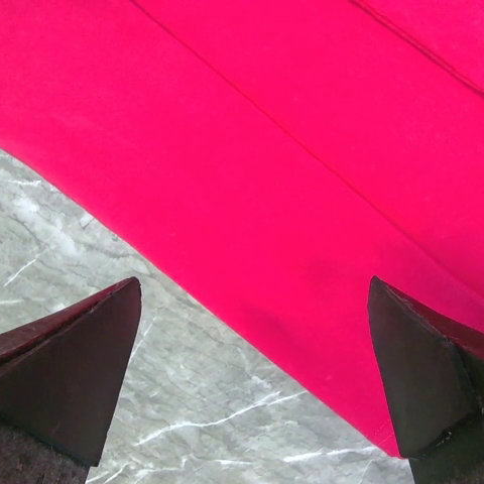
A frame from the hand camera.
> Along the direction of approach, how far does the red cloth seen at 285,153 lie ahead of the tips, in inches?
3.7 in
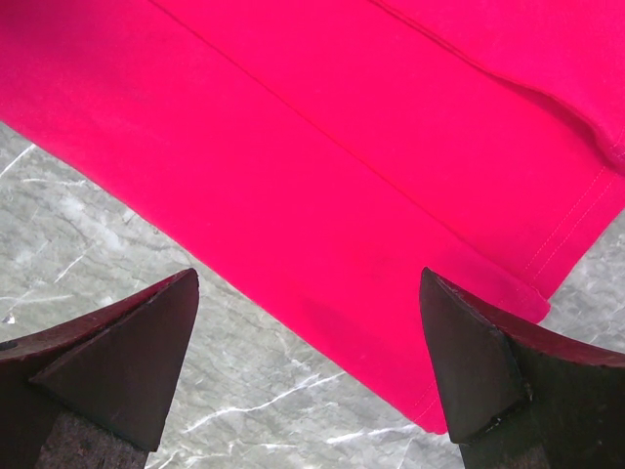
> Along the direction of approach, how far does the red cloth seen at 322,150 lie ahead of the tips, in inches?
3.8 in
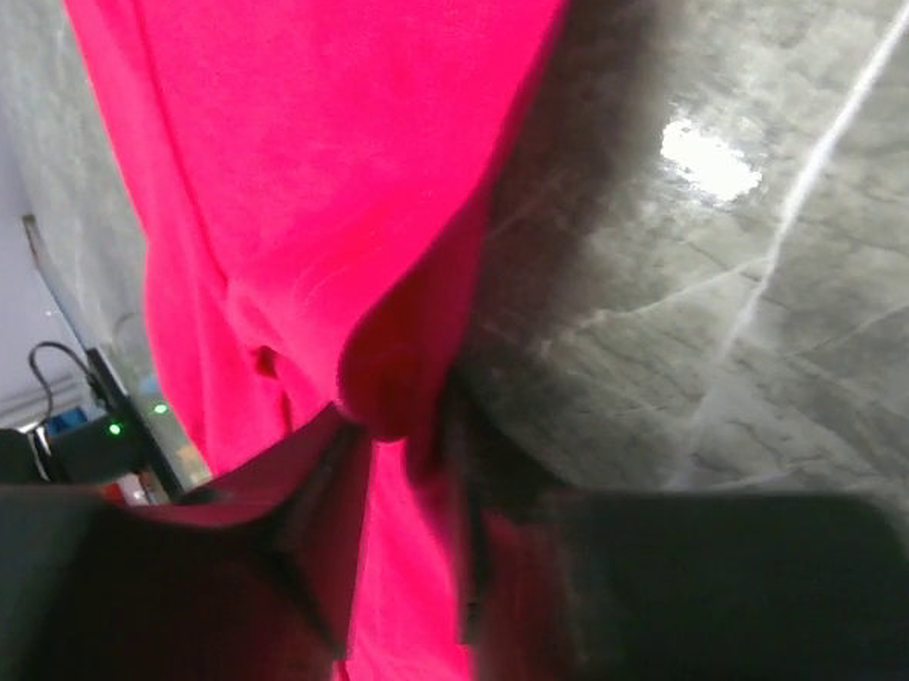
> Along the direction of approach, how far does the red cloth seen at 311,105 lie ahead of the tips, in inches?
1.9 in
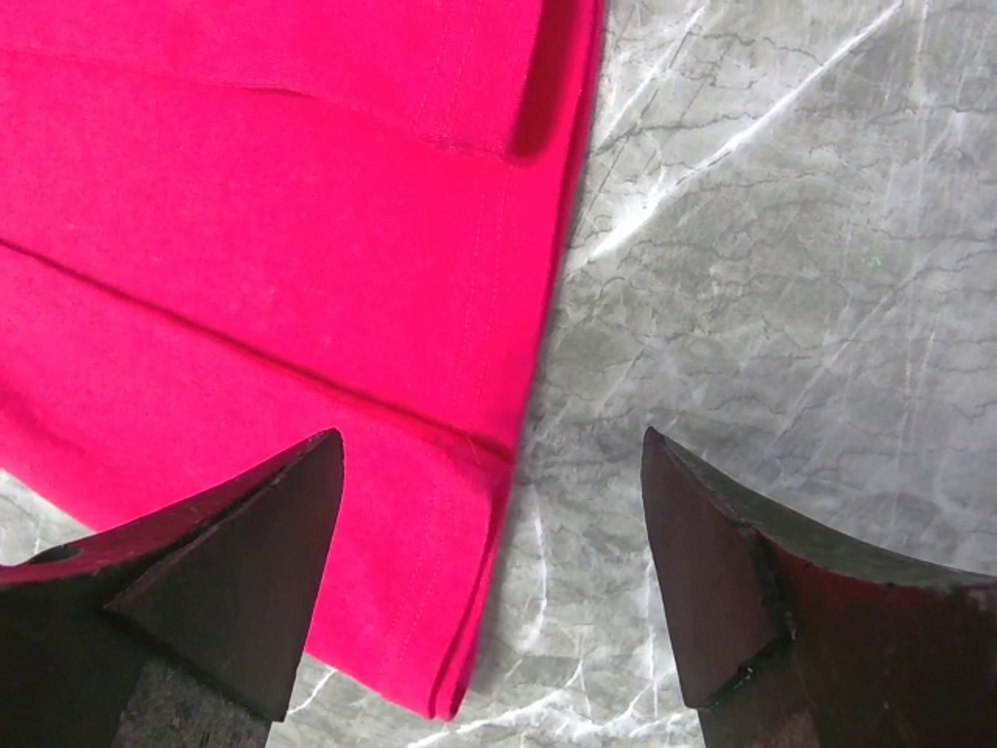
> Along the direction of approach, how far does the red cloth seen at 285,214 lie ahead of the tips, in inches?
2.8 in
